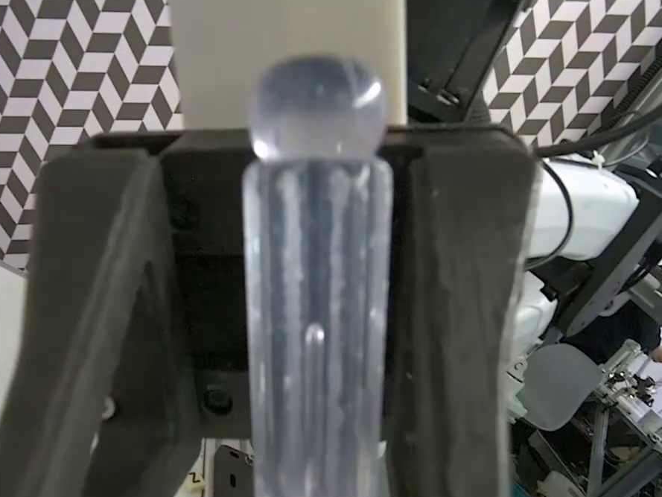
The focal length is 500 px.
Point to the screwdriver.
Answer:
(316, 356)

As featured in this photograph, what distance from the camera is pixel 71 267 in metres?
0.067

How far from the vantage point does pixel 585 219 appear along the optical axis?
38.4 centimetres

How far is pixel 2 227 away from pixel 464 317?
0.654 meters

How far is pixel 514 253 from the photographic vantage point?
0.238ft

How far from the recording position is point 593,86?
0.667 m

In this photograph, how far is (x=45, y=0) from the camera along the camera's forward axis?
0.512 meters

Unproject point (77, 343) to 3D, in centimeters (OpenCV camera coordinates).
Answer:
(-3.4, 1.2, 6.1)

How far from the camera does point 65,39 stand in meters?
0.530

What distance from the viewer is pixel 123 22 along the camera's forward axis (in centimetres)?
54.0

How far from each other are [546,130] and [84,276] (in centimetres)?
68.2

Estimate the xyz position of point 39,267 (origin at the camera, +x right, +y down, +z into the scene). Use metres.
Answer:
(-0.042, 0.003, 0.067)

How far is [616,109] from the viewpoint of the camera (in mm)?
685
